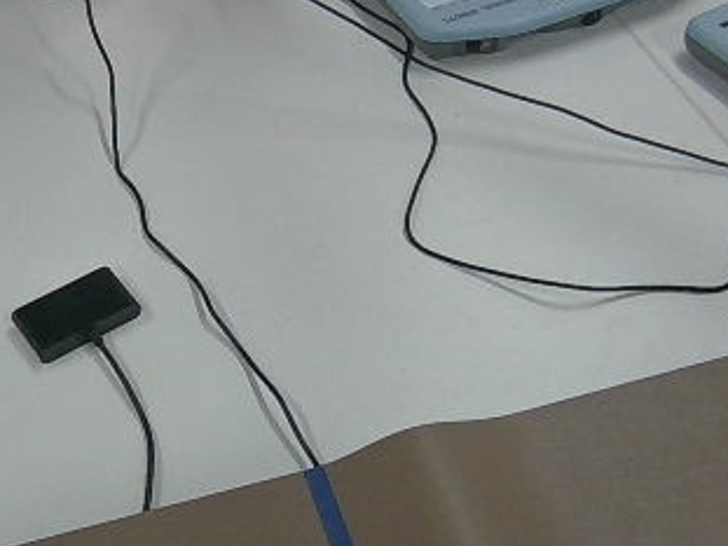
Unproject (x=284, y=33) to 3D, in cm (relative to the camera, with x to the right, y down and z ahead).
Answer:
(-6.8, -20.0, 92.4)

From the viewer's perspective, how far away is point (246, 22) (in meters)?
0.933

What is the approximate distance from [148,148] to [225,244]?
12.0 centimetres

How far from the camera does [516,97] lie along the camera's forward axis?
2.874 feet

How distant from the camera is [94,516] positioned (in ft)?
1.979

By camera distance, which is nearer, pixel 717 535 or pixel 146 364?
pixel 717 535

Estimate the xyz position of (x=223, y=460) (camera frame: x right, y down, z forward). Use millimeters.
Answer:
(-83, 111, 634)

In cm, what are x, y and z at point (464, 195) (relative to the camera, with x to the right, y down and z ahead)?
(7.2, -5.5, 79.9)

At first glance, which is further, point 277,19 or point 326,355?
point 277,19

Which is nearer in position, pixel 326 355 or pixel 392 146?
pixel 326 355

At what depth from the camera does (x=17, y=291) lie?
717 millimetres

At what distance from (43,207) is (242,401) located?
0.229m

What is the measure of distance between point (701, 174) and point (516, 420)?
365 millimetres

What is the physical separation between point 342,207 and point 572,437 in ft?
1.010

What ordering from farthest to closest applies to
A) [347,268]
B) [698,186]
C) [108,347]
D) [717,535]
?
[698,186]
[347,268]
[108,347]
[717,535]

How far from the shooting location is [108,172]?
800 mm

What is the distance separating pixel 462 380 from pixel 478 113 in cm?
26.2

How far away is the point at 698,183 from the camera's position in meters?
0.815

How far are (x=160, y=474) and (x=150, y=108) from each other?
1.112 feet

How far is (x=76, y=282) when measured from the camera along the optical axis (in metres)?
0.708

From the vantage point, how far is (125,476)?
2.042ft

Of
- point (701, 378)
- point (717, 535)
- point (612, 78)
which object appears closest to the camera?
point (717, 535)

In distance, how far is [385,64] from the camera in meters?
0.899
